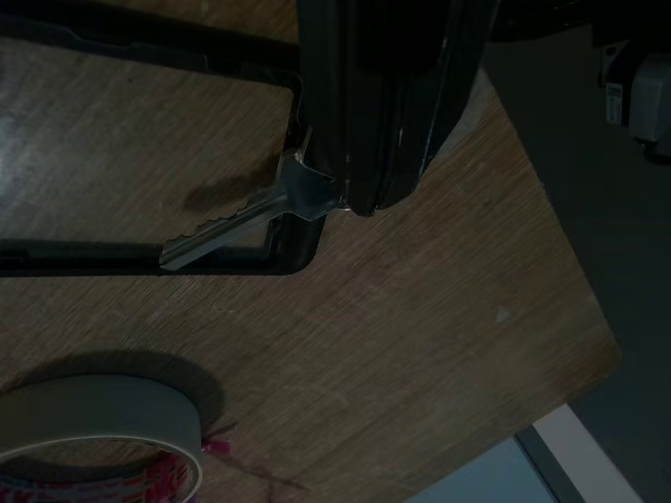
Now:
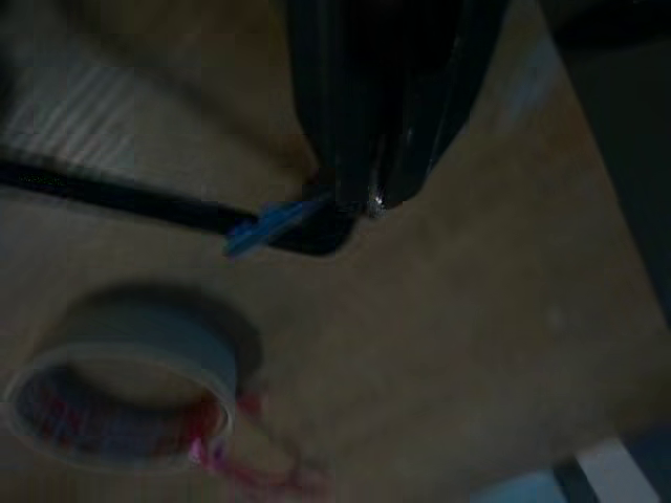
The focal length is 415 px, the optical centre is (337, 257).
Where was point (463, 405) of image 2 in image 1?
[426, 402]
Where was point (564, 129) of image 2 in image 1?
[501, 149]
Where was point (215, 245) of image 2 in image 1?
[159, 308]
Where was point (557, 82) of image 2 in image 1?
[491, 107]
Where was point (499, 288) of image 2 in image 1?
[451, 298]
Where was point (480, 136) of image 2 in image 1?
hidden
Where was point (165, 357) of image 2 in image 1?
[120, 435]
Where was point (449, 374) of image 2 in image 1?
[410, 379]
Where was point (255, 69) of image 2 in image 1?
[181, 130]
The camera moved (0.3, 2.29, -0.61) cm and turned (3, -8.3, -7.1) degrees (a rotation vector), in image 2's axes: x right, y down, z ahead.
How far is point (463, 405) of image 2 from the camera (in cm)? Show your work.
In image 1: (426, 402)
Lens distortion: small
Corrected for the turn = (426, 402) rotated by (-3, 8.3, 7.1) degrees = (472, 448)
Disparity in y = 448 − 405 = 43 px
Pixels from centre = 448 − 257 = 191 px
Depth = (focal length × move down − pixels from centre × move ahead) / disparity = (415 × 2.29 − 191 × (-0.61)) / 43 = (950.35 − (-116.51)) / 43 = 1066.86 / 43 = 24.8 cm
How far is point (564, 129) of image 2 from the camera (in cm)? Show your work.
In image 1: (501, 149)
Lens distortion: small
Corrected for the turn = (501, 149) rotated by (-3, 8.3, 7.1) degrees = (585, 191)
Disparity in y = 191 − 129 = 62 px
Pixels from centre = 191 − 257 = -66 px
Depth = (focal length × move down − pixels from centre × move ahead) / disparity = (415 × 2.29 − (-66) × (-0.61)) / 62 = (950.35 − 40.26) / 62 = 910.09 / 62 = 14.7 cm
